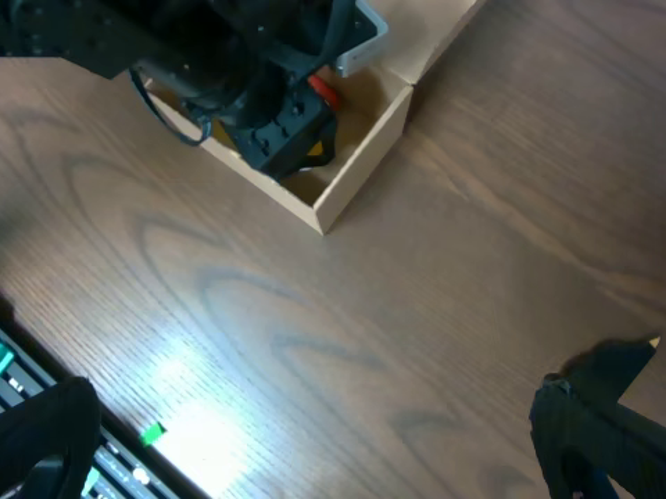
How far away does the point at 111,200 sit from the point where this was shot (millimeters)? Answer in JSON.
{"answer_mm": 471}
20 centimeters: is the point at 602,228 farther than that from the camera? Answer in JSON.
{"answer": true}
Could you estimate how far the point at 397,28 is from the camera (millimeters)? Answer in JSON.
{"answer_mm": 367}
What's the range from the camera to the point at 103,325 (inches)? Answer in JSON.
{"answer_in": 17.7}
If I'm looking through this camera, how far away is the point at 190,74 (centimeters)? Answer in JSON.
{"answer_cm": 23.5}
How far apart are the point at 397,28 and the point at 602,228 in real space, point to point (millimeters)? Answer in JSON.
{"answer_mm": 271}
